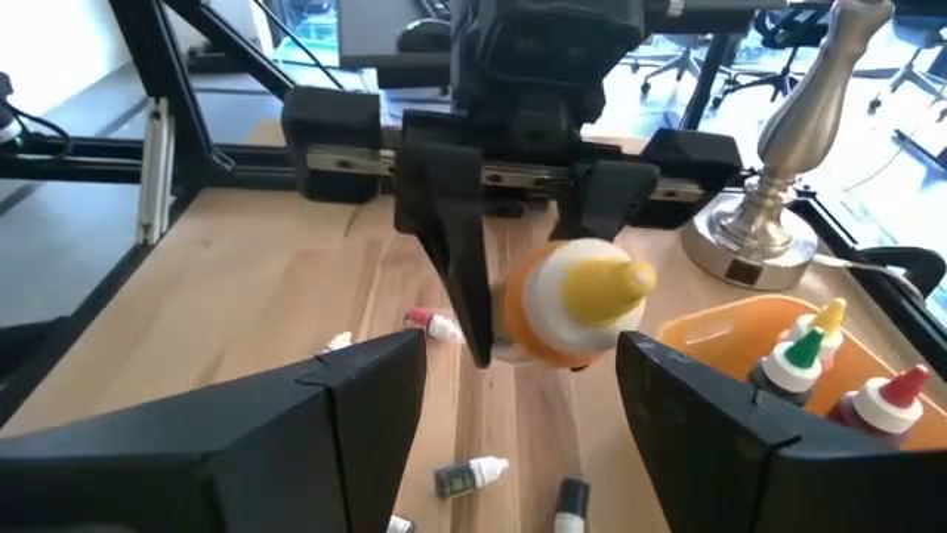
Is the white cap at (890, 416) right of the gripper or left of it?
right
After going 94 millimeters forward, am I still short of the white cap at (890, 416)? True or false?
true
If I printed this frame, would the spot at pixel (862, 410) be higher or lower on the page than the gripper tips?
lower
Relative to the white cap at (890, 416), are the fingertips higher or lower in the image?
higher
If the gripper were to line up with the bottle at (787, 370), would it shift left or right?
right
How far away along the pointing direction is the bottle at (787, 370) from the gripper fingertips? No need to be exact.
15 centimeters
